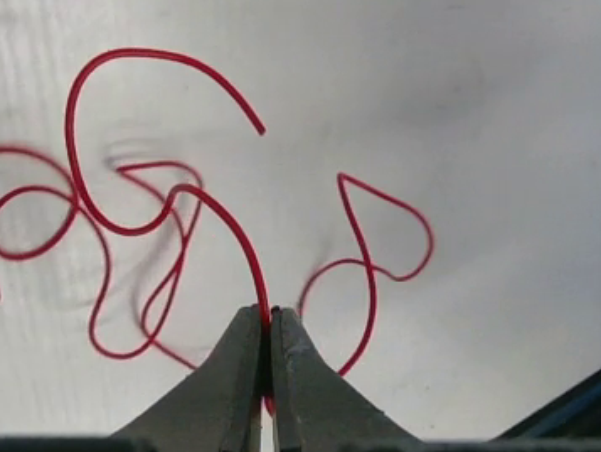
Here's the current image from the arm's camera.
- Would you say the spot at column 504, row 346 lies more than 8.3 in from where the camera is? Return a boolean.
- true
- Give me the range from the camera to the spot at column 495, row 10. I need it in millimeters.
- about 311 mm
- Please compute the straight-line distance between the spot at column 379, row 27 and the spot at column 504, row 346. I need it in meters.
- about 0.218 m
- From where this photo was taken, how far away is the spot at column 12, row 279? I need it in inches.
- about 8.2 in
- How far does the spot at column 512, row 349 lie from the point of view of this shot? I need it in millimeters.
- about 408 mm
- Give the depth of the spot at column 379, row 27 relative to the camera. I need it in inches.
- about 10.7 in
